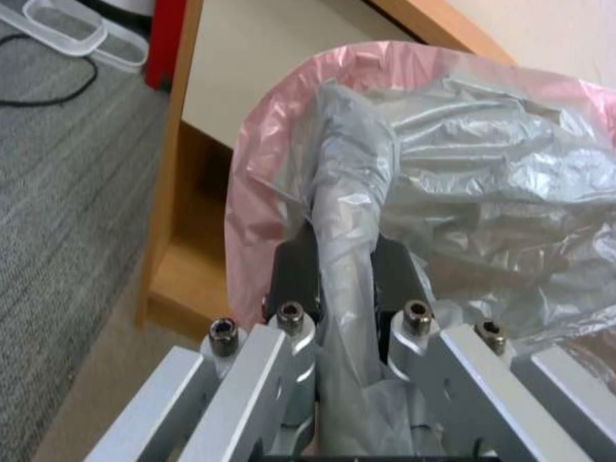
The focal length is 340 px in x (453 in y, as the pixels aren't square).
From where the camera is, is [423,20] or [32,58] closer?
[423,20]

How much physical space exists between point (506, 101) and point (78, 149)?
2.265 feet

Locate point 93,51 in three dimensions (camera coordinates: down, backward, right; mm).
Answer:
(-316, -770, -504)

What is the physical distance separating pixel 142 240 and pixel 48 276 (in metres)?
0.138

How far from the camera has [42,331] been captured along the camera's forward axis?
42.1 centimetres

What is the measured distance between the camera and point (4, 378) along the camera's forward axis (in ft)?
1.243

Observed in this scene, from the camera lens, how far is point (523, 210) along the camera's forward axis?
5.85 inches

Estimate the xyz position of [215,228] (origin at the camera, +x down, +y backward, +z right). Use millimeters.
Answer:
(-3, -556, -155)

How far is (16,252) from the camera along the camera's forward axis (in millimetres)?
458

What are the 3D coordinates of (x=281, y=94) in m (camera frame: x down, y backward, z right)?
(-0.043, -0.141, -0.011)

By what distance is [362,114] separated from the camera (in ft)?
0.383

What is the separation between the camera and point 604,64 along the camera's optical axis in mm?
610

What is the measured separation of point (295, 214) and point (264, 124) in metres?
0.032

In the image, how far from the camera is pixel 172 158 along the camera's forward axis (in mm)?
349

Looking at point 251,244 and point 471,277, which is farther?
point 471,277

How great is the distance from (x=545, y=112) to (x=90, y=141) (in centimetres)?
71.7

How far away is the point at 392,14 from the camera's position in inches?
9.98

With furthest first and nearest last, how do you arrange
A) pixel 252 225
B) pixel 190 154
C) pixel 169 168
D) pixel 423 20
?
1. pixel 190 154
2. pixel 169 168
3. pixel 423 20
4. pixel 252 225

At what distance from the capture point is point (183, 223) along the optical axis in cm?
53.0

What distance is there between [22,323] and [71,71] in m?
0.478

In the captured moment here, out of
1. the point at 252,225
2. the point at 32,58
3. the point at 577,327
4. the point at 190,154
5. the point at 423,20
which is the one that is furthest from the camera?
the point at 32,58

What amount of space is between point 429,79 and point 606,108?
9.4 cm
